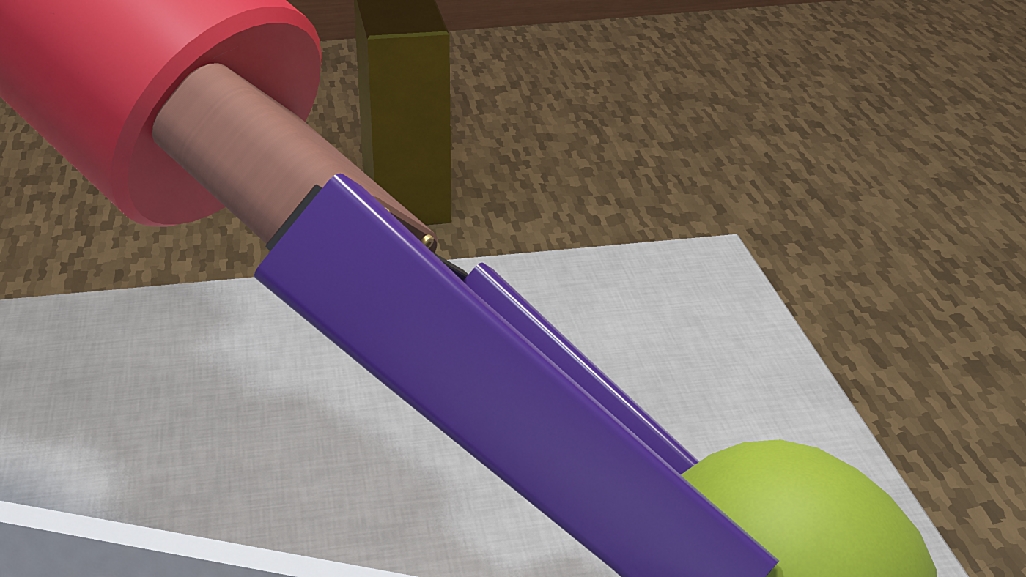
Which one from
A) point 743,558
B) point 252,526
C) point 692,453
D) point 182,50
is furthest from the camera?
point 692,453

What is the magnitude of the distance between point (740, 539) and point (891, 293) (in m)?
1.76

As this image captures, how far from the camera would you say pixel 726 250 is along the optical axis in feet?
2.19

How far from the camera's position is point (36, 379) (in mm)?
567

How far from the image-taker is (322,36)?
2.74 meters

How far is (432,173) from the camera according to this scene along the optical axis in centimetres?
203.8

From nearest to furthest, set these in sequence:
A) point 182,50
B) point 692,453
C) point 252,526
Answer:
point 182,50, point 252,526, point 692,453

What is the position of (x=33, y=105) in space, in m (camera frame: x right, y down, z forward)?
(-0.127, -0.048, 0.339)

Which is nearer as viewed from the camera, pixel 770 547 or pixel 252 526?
pixel 770 547

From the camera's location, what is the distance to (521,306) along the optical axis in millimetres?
369

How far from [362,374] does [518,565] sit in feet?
0.45

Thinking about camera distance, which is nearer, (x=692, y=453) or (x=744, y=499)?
(x=744, y=499)

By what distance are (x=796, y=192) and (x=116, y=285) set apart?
44.33 inches

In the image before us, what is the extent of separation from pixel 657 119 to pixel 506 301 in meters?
2.11

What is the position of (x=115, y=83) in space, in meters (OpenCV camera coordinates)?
(-0.099, -0.051, 0.320)

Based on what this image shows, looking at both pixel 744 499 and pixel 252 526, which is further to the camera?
pixel 252 526

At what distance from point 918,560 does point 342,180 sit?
0.15 meters

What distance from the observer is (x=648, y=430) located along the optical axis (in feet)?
1.14

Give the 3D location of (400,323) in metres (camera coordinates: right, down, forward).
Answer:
(-0.023, 0.007, 0.265)

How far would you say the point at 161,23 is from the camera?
32.1 centimetres

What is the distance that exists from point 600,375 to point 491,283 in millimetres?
42

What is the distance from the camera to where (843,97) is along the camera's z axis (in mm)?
2542

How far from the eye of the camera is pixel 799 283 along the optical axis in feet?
6.43
